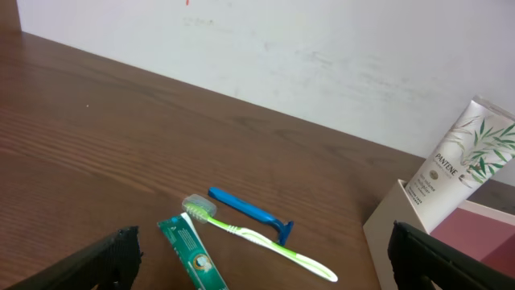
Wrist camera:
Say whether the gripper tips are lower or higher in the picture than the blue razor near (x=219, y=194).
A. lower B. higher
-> A.
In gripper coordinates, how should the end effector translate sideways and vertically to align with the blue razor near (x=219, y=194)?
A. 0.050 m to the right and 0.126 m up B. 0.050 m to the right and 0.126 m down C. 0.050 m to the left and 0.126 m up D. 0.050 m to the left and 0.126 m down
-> D.
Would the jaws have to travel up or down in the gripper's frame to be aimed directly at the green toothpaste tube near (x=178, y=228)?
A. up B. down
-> B.
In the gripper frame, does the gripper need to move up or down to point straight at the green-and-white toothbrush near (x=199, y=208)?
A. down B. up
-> A.
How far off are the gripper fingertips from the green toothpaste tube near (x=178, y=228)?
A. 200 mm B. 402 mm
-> A.
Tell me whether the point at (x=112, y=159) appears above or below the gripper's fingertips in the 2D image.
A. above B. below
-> A.
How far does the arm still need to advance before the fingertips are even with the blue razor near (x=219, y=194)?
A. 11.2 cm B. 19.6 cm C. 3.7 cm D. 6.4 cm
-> B.
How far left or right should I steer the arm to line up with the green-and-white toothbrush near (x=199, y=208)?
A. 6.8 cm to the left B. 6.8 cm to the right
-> A.
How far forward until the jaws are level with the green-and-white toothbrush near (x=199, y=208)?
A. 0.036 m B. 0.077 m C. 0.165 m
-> C.
